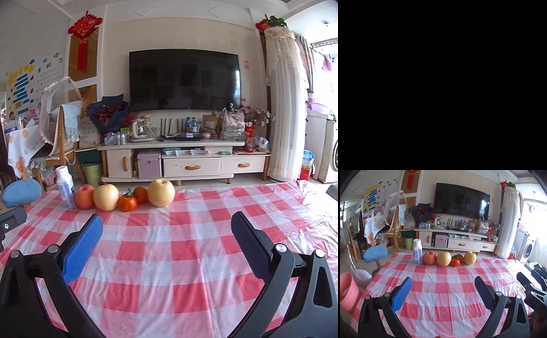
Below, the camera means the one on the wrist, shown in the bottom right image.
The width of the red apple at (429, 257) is 74 mm.
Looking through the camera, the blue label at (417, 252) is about 383 mm away.
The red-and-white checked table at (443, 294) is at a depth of 274 mm.
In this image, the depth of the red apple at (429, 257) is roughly 404 mm.
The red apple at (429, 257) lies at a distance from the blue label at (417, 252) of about 68 mm.
